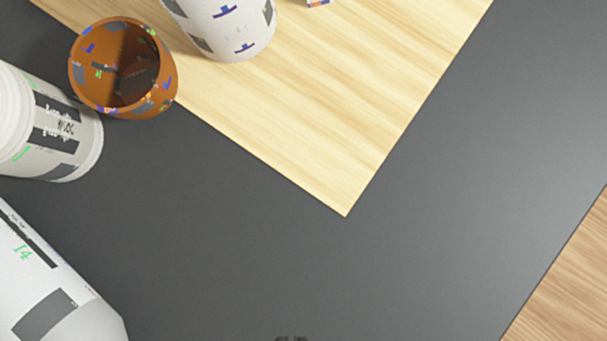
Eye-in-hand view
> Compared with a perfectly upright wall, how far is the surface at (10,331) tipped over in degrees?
81°.
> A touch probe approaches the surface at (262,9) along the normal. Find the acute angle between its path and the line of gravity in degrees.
90°.
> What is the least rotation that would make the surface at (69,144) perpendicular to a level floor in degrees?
0°.
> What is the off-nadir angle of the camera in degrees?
7°.
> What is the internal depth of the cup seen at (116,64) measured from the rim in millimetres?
54 millimetres.
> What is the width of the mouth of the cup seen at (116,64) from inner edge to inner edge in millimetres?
57 millimetres.
